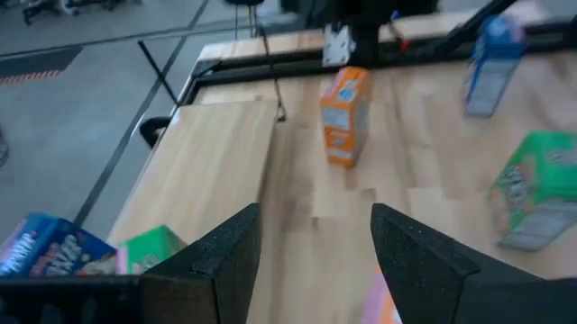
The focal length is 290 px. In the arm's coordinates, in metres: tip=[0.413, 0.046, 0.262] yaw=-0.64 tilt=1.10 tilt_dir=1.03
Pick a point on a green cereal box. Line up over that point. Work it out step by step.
Green cereal box: pixel (157, 244)
Going straight down, the gripper lands: below the picture
Gap right in the picture ≈ -0.135 m
Gap up in the picture ≈ 0.048 m
Picture right, in the arm's axes = (cos(yaw), sin(yaw)) = (cos(-0.64), sin(-0.64)) = (0.802, -0.597)
Picture up, in the arm's axes = (-sin(yaw), cos(yaw)) = (0.597, 0.802)
Move = gap right × picture right + gap up × picture up = -0.135 × (0.802, -0.597) + 0.048 × (0.597, 0.802) = (-0.080, 0.119) m
Target = tip + move = (0.413, 0.046) + (-0.080, 0.119) = (0.333, 0.165) m
Length of the move = √((-0.080)² + 0.119²) = 0.143 m
Already lined up (within 0.02 m)? 0.143 ≥ 0.02, so no
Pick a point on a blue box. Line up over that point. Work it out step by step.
Blue box: pixel (499, 46)
Going straight down, the gripper lands: below the picture
Gap right in the picture ≈ 0.239 m
Gap up in the picture ≈ 0.305 m
Picture right, in the arm's axes = (cos(yaw), sin(yaw)) = (cos(-0.64), sin(-0.64)) = (0.802, -0.597)
Picture up, in the arm's axes = (-sin(yaw), cos(yaw)) = (0.597, 0.802)
Move = gap right × picture right + gap up × picture up = 0.239 × (0.802, -0.597) + 0.305 × (0.597, 0.802) = (0.374, 0.102) m
Target = tip + move = (0.413, 0.046) + (0.374, 0.102) = (0.787, 0.148) m
Length of the move = √(0.374² + 0.102²) = 0.388 m
Already lined up (within 0.02 m)? 0.388 ≥ 0.02, so no
